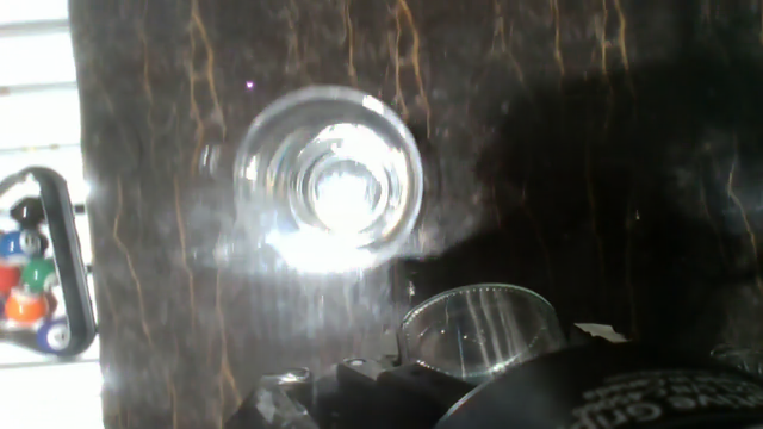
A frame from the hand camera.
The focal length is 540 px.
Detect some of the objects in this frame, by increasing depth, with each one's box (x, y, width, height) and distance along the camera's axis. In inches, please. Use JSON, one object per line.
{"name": "billiard ball", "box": [5, 288, 44, 36], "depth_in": 14.8}
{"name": "billiard ball", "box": [36, 317, 34, 37], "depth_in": 14.8}
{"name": "billiard ball", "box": [0, 229, 48, 36], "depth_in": 14.8}
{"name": "billiard ball", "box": [0, 263, 21, 33], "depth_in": 14.8}
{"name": "billiard ball", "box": [21, 257, 36, 36], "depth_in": 14.9}
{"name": "billiard ball", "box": [11, 197, 34, 32], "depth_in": 15.0}

